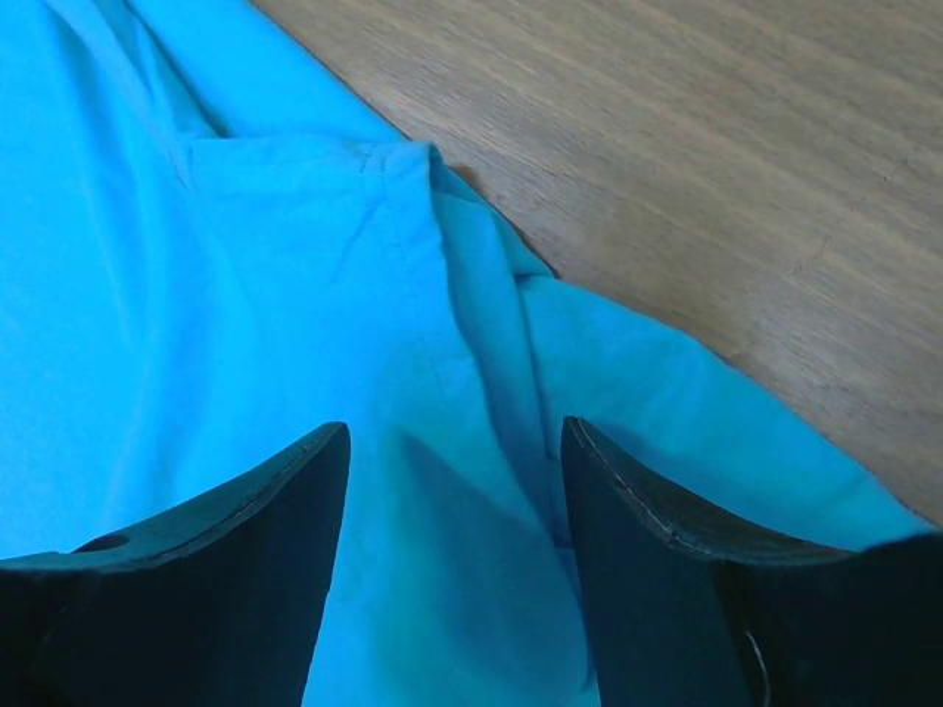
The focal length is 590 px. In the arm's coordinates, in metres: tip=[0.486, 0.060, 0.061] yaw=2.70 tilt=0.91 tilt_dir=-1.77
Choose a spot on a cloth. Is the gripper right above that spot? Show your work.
Cloth: at (240, 265)
Spot straight below the gripper: (461, 430)
Offset right in the image ≈ -0.073 m
Offset up in the image ≈ 0.049 m
Image right, in the arm's axes = (cos(yaw), sin(yaw)) = (cos(2.70), sin(2.70)) = (-0.904, 0.427)
Image up, in the arm's axes = (-sin(yaw), cos(yaw)) = (-0.427, -0.904)
Move = offset right × image right + offset up × image up = -0.073 × (-0.904, 0.427) + 0.049 × (-0.427, -0.904) = (0.045, -0.075) m
Goal = tip + move = (0.486, 0.060) + (0.045, -0.075) = (0.531, -0.015) m
Distance to move = √(0.045² + (-0.075)²) = 0.087 m
Lined up (within 0.02 m)? 0.087 ≥ 0.02, so no
